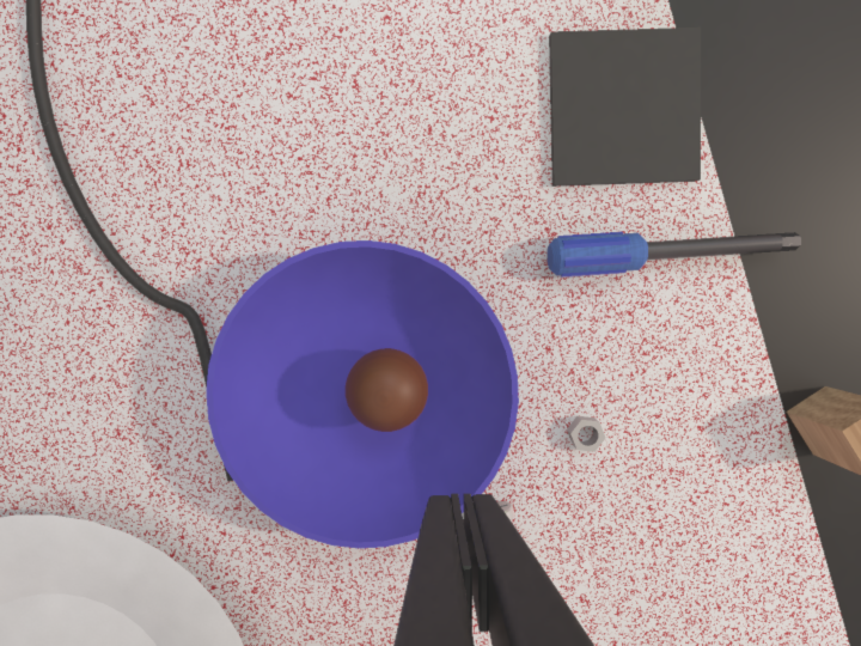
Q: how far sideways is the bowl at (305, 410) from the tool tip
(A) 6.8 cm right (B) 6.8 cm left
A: (B) 6.8 cm left
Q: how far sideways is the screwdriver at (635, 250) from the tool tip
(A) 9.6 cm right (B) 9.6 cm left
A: (A) 9.6 cm right
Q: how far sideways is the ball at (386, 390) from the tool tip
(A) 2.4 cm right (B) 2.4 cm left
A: (B) 2.4 cm left
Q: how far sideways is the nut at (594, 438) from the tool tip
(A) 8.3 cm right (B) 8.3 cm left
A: (A) 8.3 cm right
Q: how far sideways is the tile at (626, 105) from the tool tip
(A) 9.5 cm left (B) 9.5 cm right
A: (B) 9.5 cm right
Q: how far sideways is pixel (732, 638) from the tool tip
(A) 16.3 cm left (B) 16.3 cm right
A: (B) 16.3 cm right
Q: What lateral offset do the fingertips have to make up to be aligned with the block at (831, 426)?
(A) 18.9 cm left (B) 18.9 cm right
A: (B) 18.9 cm right
